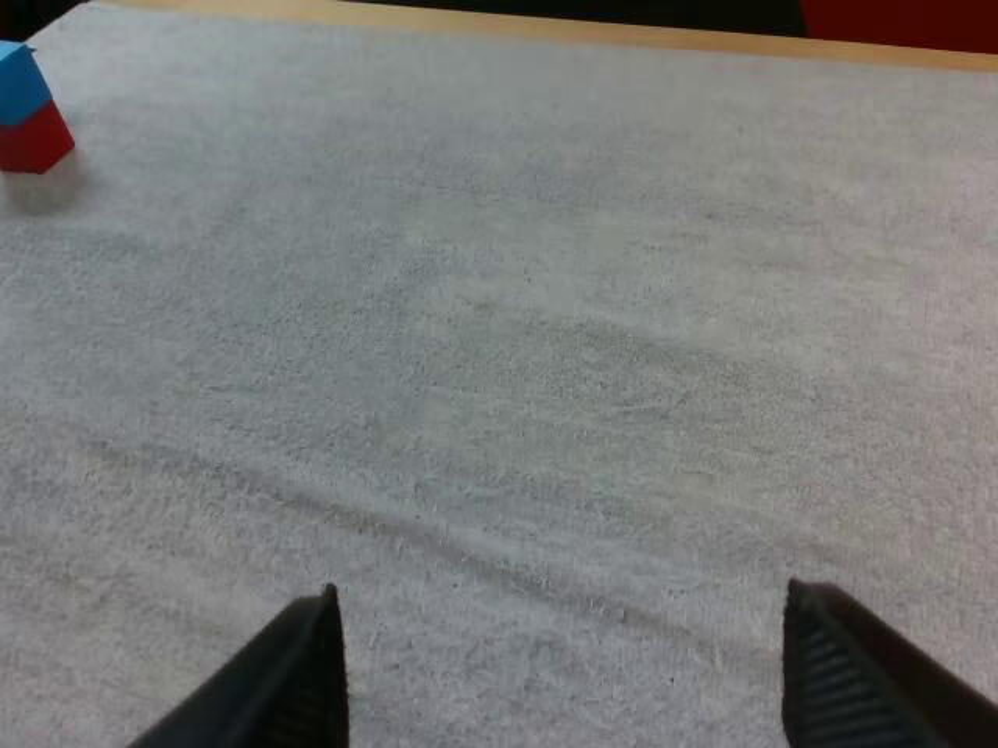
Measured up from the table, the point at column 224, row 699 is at 24.6 cm.
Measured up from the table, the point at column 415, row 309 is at 0.0 cm.
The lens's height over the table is 32.4 cm.
